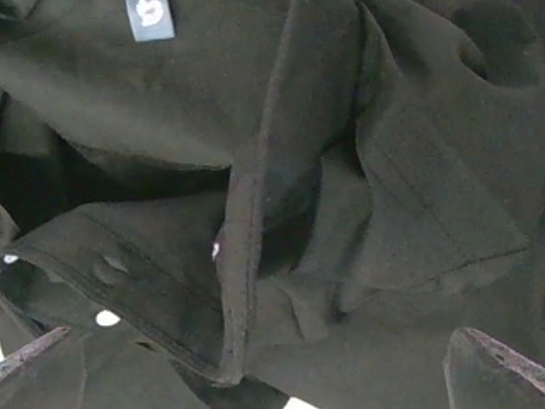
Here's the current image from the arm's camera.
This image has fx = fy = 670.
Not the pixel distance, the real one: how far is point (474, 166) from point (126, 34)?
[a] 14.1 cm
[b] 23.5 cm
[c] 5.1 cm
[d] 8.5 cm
[a]

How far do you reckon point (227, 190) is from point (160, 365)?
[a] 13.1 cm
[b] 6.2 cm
[a]

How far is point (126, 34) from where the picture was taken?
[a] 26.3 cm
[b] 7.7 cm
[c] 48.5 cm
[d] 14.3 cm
[a]

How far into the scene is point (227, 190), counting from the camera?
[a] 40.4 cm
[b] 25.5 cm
[b]

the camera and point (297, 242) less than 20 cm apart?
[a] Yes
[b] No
[b]

